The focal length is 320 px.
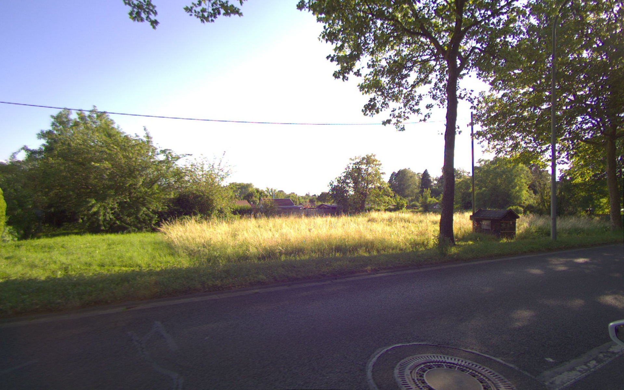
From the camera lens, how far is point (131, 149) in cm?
2631

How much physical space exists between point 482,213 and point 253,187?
42.1 meters

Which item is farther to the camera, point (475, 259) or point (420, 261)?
point (475, 259)

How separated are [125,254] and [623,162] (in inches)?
2145

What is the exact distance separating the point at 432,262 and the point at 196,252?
10.9 m

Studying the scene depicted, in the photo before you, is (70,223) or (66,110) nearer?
(70,223)

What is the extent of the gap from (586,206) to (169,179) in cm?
4968

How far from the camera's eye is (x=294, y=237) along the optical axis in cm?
1628

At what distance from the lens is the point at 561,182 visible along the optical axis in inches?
1724

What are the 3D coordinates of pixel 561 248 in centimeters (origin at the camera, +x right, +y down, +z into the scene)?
(792, 158, 1024)

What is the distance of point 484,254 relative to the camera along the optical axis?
8.53 metres

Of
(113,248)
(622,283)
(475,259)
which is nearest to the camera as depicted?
(622,283)

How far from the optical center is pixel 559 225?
28.9 m

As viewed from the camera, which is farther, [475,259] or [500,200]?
[500,200]

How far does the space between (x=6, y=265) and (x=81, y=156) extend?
16734 mm

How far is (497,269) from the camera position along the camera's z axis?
6.97m

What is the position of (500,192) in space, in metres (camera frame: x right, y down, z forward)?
(43.32, -1.17, 74.53)

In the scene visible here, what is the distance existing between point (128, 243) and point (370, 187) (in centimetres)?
4337

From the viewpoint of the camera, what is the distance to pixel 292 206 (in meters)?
50.9

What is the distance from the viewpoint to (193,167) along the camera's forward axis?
34.1 meters

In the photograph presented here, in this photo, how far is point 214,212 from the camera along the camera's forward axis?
33281 millimetres

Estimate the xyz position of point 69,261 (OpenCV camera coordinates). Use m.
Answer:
(-9.35, 2.34, 12.21)

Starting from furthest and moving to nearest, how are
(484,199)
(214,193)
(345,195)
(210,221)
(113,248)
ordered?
(484,199), (345,195), (214,193), (210,221), (113,248)
